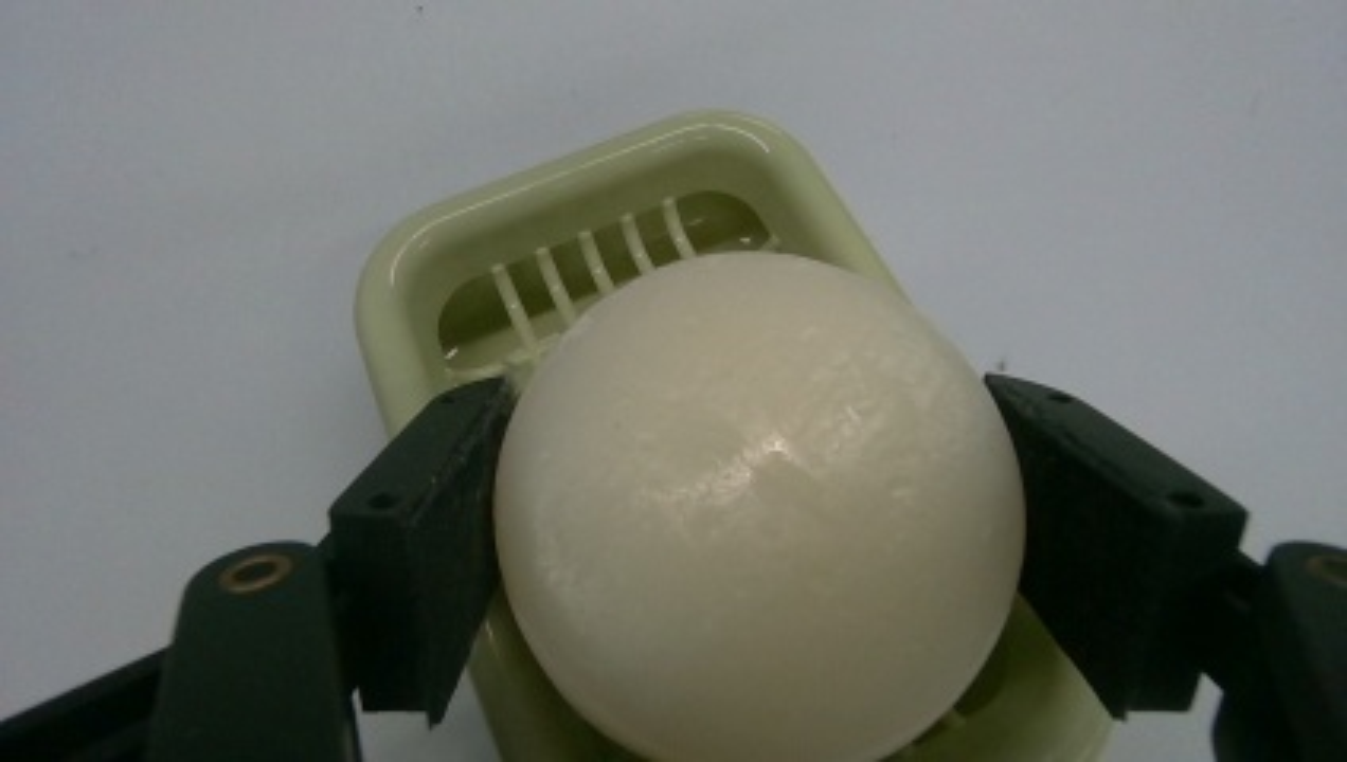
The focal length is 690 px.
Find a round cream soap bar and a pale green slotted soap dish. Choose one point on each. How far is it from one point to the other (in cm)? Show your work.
Round cream soap bar: at (760, 503), depth ≈ 7.1 cm
Pale green slotted soap dish: at (497, 261), depth ≈ 12.6 cm
Difference in the image plane ≈ 5.4 cm
Depth difference = 12.6 - 7.1 = 5.5 cm
Total distance = √(difference in the image plane² + depth difference²) = √(5.4² + 5.5²) = 7.7 cm
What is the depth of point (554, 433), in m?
0.078
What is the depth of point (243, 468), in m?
0.135
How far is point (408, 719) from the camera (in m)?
0.104
